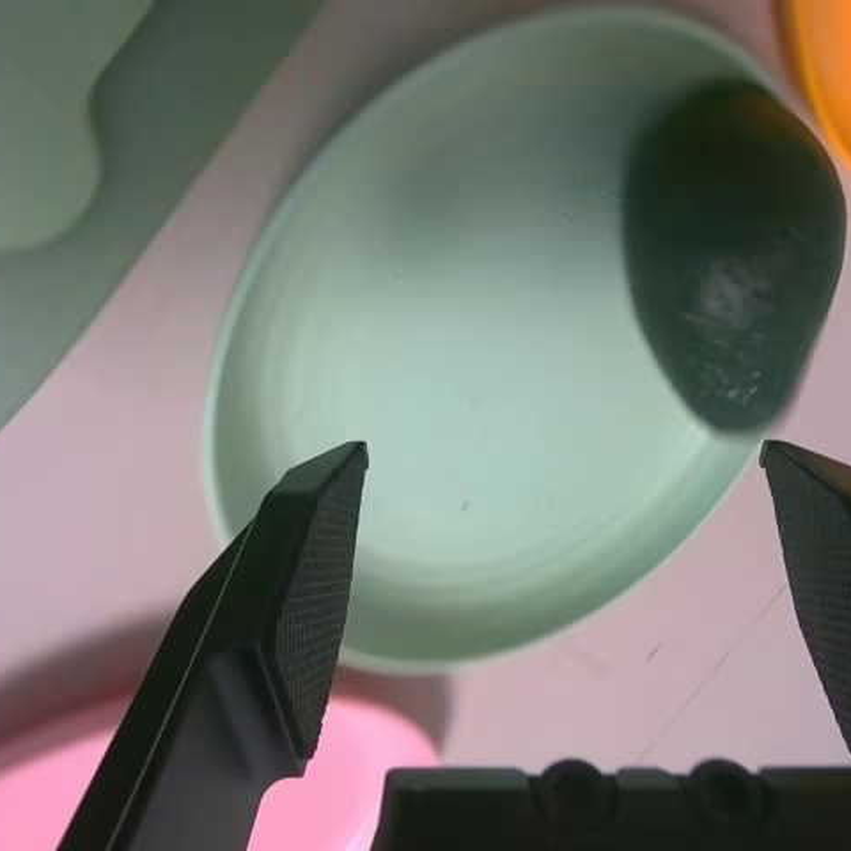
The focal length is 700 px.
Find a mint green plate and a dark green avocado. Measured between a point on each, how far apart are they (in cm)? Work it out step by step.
Mint green plate: at (428, 406), depth ≈ 19.5 cm
Dark green avocado: at (733, 247), depth ≈ 17.9 cm
Difference in the image plane ≈ 9.0 cm
Depth difference = 19.5 − 17.9 = 1.6 cm
Total distance = √(difference in the image plane² + depth difference²) = √(9.0² + 1.6²) = 9.1 cm
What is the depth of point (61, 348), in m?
0.15
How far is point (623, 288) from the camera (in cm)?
20.5
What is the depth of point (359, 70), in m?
0.15
